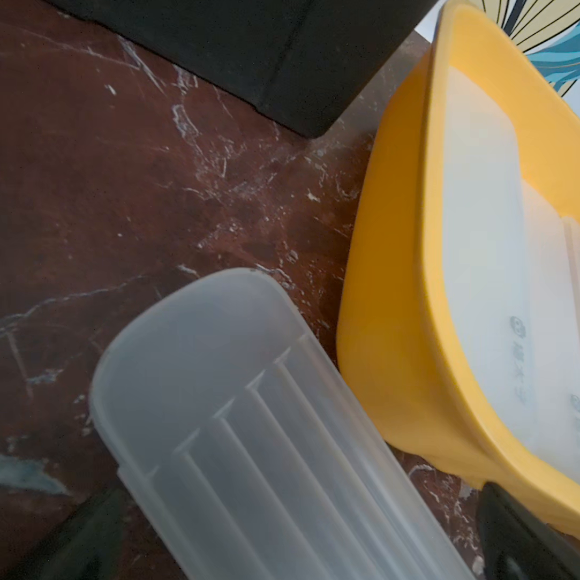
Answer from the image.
Input: What forward distance along the approach axis separates the fingertips from the case at (263, 437), in centimeters?
Output: The case at (263, 437): 3.3 cm.
Input: lateral offset of the case at (263, 437) from the end effector's fingertips. (in centimeters)
Output: My estimate is 1.3 cm left.
